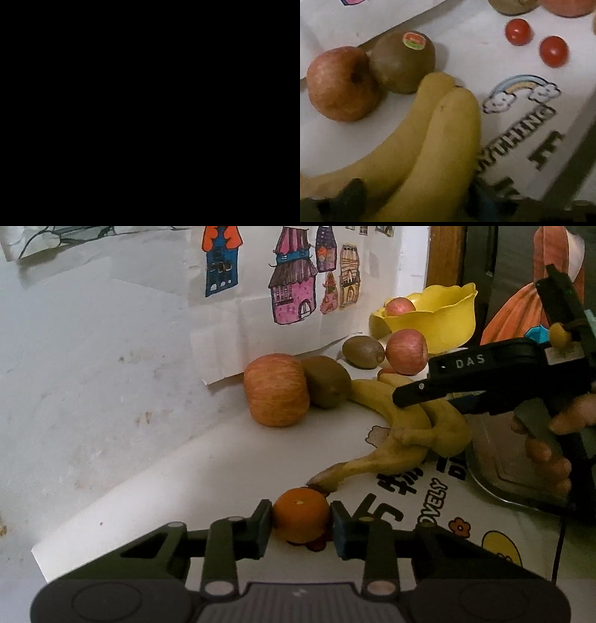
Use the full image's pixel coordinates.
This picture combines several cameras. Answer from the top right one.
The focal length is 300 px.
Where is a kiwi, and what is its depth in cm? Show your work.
Pixel: (401, 70)
Edges: (373, 75), (433, 45)
Size in the image = √((433 - 373)² + (75 - 45)²) = 67 px
True size ≈ 5.8 cm
Depth = focal length · true size / size in the image = 300 · 5.8 / 67 = 26.0 cm
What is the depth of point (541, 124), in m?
0.186
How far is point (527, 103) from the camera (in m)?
0.204
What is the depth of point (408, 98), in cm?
26.4
